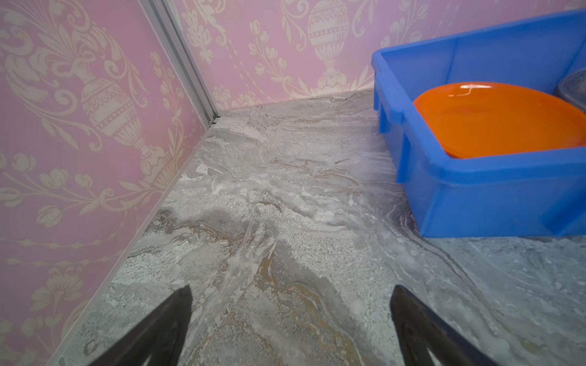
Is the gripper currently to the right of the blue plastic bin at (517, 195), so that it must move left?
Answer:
nope
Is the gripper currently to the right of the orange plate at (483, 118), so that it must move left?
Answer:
nope
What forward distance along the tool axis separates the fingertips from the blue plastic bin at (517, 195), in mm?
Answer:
~58 millimeters
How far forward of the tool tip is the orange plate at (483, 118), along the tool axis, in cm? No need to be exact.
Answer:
~18 centimeters
